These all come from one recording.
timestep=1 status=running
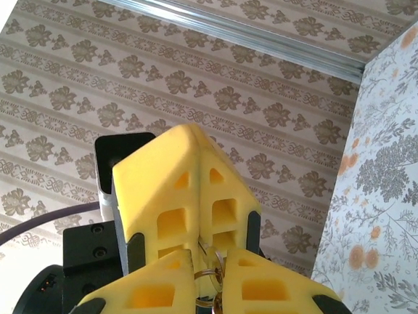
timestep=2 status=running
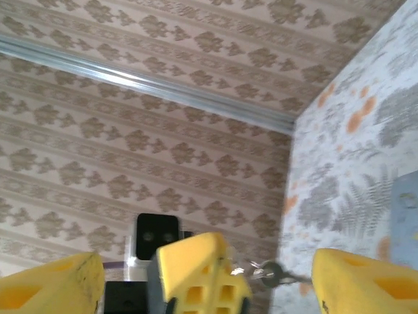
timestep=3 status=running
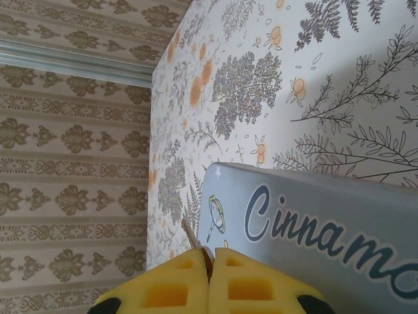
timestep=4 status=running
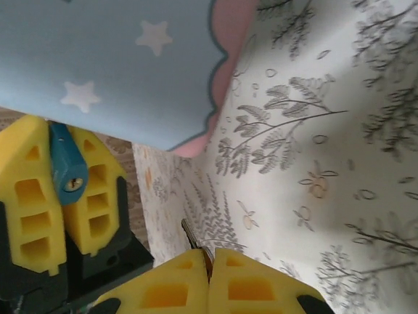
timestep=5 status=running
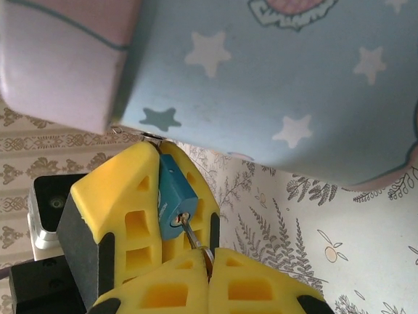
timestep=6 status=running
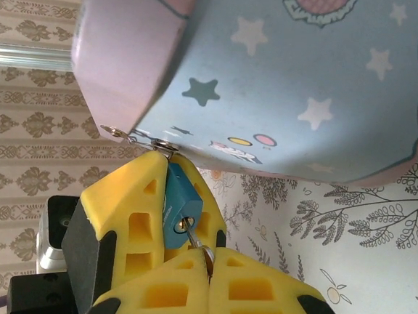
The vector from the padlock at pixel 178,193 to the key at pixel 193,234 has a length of 17 mm.
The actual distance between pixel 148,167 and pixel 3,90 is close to 777 mm.
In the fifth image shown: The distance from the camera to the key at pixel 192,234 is 110 mm.
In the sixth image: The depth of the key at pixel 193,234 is 107 mm.
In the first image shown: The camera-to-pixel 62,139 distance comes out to 712 mm.
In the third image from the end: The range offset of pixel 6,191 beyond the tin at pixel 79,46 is 52 mm.
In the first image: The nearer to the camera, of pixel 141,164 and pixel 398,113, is pixel 141,164.
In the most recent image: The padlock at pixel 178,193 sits 105 mm from the camera.
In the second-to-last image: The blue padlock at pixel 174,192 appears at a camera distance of 103 mm.
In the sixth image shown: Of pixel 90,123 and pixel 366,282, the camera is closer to pixel 366,282.
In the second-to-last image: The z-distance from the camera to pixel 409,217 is 101 mm.
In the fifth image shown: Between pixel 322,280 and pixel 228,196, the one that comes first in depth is pixel 322,280.
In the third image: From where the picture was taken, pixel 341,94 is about 169 mm away.
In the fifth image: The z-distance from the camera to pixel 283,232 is 187 mm.
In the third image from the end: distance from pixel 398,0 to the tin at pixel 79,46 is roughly 72 mm
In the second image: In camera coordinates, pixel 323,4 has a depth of 525 mm.
